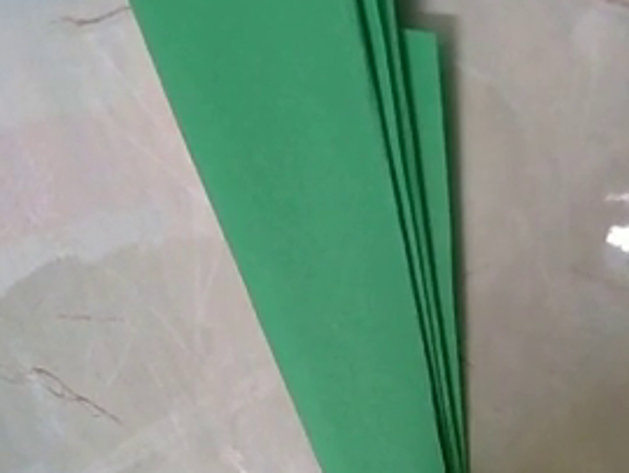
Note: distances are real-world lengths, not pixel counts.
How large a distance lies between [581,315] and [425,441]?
0.076 ft

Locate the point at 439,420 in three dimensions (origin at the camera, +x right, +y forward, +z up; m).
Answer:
(0.011, 0.082, -0.017)

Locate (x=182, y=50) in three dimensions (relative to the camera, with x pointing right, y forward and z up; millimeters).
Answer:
(-13, 94, 19)

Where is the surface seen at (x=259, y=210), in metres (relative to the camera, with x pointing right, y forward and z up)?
(-0.005, 0.093, 0.002)

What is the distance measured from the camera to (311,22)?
0.077 meters

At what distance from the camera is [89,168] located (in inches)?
4.91

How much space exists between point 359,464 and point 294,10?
4.5 centimetres

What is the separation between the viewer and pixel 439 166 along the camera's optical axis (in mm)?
72

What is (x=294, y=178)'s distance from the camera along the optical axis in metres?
0.086

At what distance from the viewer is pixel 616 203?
61mm

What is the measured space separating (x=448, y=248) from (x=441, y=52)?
0.016m

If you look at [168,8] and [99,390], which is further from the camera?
[99,390]

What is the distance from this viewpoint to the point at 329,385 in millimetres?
93

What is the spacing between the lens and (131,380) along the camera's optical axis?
138 mm

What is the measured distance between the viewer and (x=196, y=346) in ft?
0.387

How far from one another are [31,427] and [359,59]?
13.7 cm

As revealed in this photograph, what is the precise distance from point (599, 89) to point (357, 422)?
0.045 metres

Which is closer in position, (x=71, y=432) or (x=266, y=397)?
(x=266, y=397)

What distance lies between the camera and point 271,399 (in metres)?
0.107

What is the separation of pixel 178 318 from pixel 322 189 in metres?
0.043
